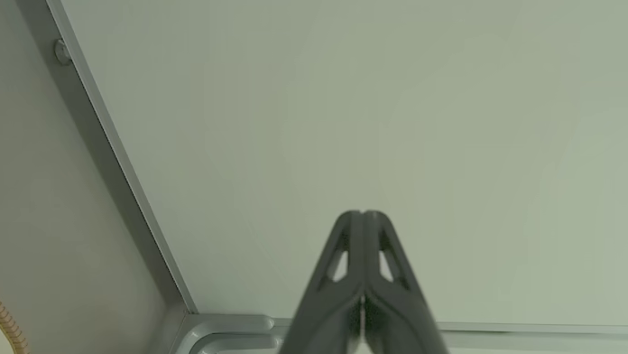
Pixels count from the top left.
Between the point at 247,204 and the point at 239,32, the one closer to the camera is the point at 239,32.
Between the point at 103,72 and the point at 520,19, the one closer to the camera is the point at 520,19.
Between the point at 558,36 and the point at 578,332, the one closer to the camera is the point at 558,36.
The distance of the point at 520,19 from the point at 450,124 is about 152 mm.
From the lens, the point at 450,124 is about 585 mm away.
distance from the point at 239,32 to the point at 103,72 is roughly 209 mm
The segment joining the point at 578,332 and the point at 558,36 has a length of 565 mm.
